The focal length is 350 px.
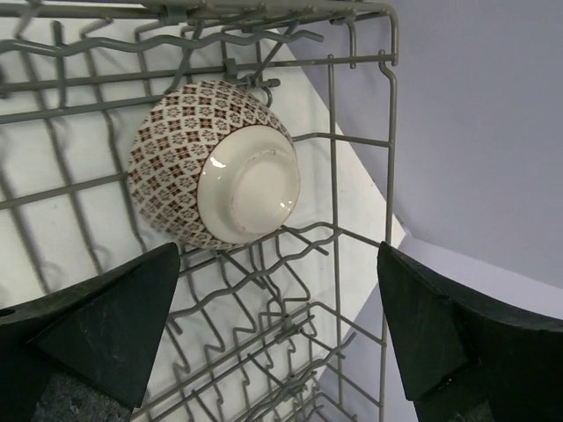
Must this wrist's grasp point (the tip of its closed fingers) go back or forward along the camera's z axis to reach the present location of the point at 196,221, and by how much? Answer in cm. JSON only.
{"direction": "forward", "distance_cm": 5.0}

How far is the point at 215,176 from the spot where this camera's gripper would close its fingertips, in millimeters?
64

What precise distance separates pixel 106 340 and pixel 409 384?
0.09m

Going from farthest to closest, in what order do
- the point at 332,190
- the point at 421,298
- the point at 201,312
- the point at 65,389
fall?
the point at 332,190 > the point at 201,312 > the point at 421,298 > the point at 65,389

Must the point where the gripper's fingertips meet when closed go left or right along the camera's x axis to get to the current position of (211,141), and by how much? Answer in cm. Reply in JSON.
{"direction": "left", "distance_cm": 3.7}

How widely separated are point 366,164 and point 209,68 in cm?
20.2

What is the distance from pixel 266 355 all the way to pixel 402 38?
0.991 feet

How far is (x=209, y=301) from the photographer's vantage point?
0.29 meters

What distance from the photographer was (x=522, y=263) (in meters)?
0.38

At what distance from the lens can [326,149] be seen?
0.33m

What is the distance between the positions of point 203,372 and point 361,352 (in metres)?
0.22

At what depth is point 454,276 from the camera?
0.45 metres

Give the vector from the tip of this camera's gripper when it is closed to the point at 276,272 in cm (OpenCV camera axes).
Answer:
(-0.6, 4.3, 18.2)

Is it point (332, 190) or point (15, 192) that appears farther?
point (332, 190)

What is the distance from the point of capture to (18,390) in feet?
0.21

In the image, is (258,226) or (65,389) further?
(258,226)

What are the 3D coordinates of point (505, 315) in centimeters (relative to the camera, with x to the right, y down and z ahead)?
(4.8, 2.3, 7.5)

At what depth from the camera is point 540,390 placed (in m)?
0.06

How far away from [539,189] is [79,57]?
1.067 ft

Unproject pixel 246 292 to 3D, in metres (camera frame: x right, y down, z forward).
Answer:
(-0.038, 0.075, 0.313)

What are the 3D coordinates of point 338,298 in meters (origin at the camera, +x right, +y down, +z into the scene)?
(0.053, 0.095, 0.365)

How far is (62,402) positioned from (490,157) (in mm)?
294

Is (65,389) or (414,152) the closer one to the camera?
(65,389)

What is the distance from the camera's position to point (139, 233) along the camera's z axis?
0.24m

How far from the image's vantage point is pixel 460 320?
0.08 metres

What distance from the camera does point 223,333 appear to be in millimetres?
308

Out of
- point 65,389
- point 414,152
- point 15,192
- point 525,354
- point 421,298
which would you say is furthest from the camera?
point 414,152
